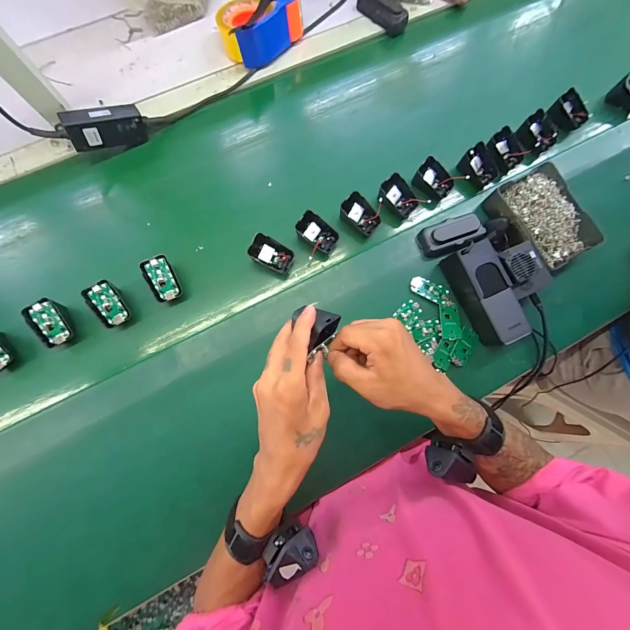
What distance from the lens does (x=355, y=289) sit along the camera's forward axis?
0.483 meters

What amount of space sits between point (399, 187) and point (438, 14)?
47.2 centimetres

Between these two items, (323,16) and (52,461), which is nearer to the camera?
(52,461)

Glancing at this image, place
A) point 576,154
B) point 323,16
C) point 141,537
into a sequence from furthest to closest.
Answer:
point 323,16 → point 576,154 → point 141,537

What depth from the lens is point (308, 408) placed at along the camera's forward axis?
266 millimetres

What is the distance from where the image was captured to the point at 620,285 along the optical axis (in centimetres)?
52.8

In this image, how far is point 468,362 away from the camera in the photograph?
464 millimetres

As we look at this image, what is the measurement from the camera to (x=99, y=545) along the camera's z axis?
1.365 ft

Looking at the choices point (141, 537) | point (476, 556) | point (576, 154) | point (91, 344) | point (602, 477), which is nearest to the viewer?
point (476, 556)

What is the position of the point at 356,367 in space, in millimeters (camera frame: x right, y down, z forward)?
(40, 51, 279)

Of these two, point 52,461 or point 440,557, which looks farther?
point 52,461

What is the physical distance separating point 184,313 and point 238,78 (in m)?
0.474

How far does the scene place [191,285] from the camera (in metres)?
0.487

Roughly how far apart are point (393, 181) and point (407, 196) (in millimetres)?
36

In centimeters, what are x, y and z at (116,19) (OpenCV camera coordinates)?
(-41.4, -61.8, 60.3)

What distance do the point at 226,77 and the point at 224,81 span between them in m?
0.013

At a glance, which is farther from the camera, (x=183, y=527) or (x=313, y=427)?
(x=183, y=527)

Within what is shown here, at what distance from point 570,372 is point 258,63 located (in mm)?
918

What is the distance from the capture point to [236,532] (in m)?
0.278

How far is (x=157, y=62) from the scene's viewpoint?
0.574m

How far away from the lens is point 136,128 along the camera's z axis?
0.505 meters

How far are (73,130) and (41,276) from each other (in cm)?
23.7

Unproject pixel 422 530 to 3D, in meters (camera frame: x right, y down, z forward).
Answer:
(0.097, 0.195, 0.261)
